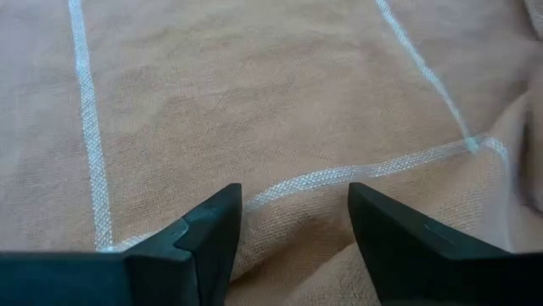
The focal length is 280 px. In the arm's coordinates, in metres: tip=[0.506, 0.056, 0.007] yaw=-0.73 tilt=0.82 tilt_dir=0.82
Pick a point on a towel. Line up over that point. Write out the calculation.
Towel: at (254, 101)
Where the gripper would land: (299, 201)
Gap right in the picture ≈ -0.019 m
Gap up in the picture ≈ 0.049 m
Picture right, in the arm's axes = (cos(yaw), sin(yaw)) = (cos(-0.73), sin(-0.73)) = (0.745, -0.667)
Picture up, in the arm's axes = (-sin(yaw), cos(yaw)) = (0.667, 0.745)
Move = gap right × picture right + gap up × picture up = -0.019 × (0.745, -0.667) + 0.049 × (0.667, 0.745) = (0.019, 0.049) m
Target = tip + move = (0.506, 0.056) + (0.019, 0.049) = (0.525, 0.105) m
Distance to move = √(0.019² + 0.049²) = 0.053 m
Lined up before the move (within 0.02 m)? 0.053 ≥ 0.02, so no
